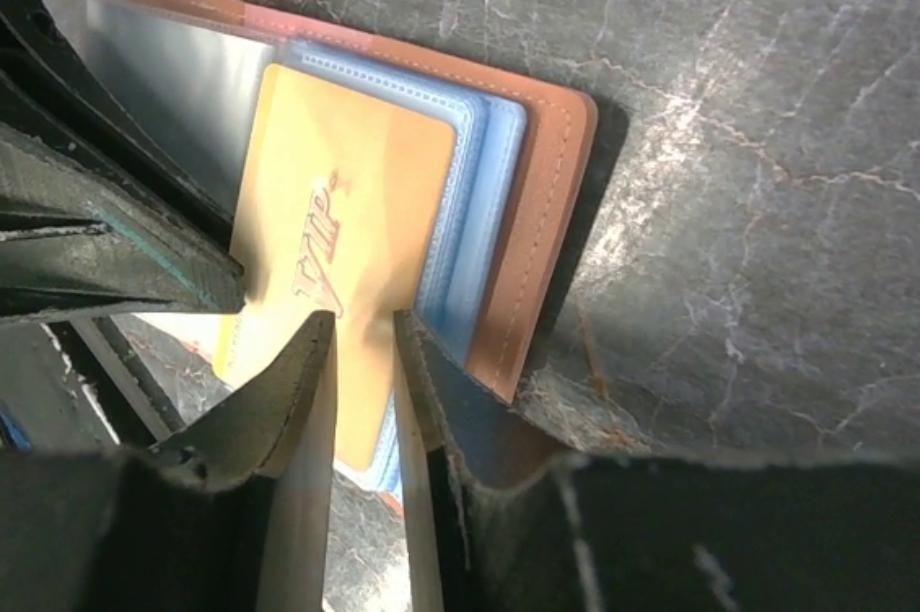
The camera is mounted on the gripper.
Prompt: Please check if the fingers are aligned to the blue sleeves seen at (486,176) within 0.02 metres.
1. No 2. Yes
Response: 1.

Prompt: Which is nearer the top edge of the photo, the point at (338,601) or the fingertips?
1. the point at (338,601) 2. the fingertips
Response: 2.

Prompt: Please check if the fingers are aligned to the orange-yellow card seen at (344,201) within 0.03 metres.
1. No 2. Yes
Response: 2.

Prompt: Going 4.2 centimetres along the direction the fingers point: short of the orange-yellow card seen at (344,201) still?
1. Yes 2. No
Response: 2.

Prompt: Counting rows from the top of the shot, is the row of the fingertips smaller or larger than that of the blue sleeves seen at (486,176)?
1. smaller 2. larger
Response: 2.

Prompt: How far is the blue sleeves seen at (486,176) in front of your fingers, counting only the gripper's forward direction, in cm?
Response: 1.5 centimetres

